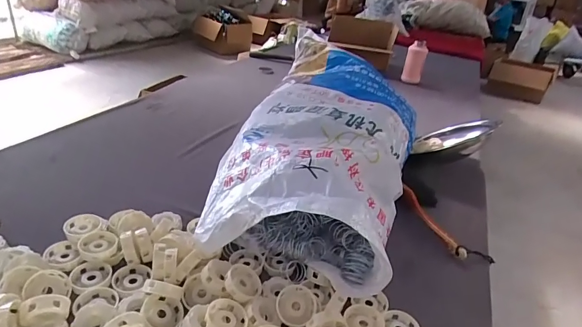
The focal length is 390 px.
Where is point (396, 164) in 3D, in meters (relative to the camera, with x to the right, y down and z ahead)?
(0.246, 0.003, 0.898)

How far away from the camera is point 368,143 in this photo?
803 millimetres

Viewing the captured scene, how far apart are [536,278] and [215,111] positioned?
1924 mm

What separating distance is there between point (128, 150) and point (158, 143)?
0.351 ft

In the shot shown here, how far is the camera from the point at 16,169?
0.99 m

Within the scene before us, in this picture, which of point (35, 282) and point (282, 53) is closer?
point (35, 282)

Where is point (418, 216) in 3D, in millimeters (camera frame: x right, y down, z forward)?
(311, 130, 946)

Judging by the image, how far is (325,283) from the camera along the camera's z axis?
0.71m

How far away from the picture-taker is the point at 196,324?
1.916 ft

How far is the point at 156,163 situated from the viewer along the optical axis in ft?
4.11

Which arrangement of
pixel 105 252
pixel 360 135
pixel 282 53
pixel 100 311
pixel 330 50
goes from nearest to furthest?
pixel 100 311 → pixel 105 252 → pixel 360 135 → pixel 330 50 → pixel 282 53

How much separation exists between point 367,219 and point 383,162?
256 mm

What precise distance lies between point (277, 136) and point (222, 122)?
72.1 cm

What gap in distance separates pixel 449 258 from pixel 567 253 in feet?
6.01

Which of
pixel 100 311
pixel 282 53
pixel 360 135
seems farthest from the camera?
pixel 282 53

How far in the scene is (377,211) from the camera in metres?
0.76

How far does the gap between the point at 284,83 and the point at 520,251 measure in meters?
1.82

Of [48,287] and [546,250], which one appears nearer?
[48,287]

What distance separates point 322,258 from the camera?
0.79 meters

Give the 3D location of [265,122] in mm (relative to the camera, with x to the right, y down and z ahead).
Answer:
(-57, -89, 846)

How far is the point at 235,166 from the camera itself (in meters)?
0.76

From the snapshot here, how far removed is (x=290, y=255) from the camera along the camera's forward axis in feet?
2.48

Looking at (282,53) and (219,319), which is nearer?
(219,319)
